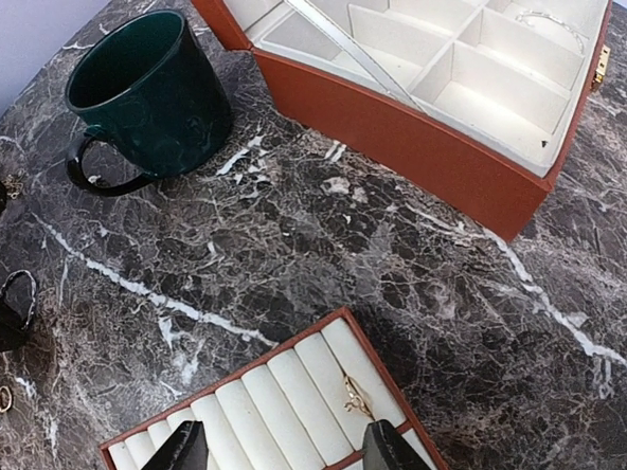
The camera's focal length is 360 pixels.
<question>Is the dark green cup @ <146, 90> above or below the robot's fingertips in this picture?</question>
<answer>The dark green cup @ <146, 90> appears above the robot's fingertips in the picture.</answer>
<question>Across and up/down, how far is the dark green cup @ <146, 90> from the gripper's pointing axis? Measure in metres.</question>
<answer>Go 0.071 m left and 0.092 m up.</answer>
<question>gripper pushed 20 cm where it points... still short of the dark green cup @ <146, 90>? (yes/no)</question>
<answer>No.</answer>
